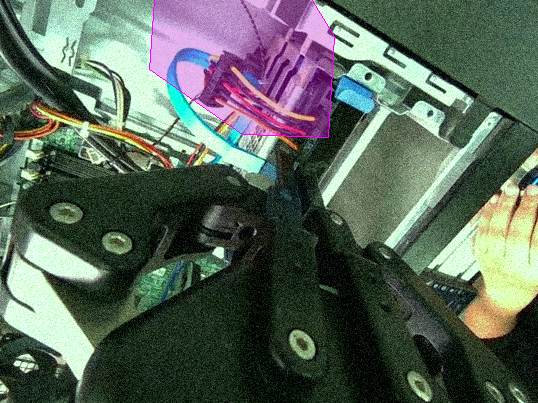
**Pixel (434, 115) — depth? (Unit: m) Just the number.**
0.16

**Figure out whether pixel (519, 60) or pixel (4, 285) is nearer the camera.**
pixel (4, 285)

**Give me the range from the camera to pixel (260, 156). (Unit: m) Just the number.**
0.17

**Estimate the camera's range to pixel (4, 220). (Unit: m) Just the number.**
0.29

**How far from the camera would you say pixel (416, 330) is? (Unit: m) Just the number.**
0.10

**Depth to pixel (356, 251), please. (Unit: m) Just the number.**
0.11

